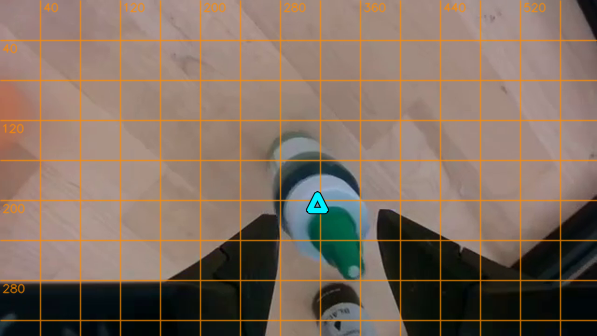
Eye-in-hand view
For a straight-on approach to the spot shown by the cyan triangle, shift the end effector 5 mm left and 11 mm up.
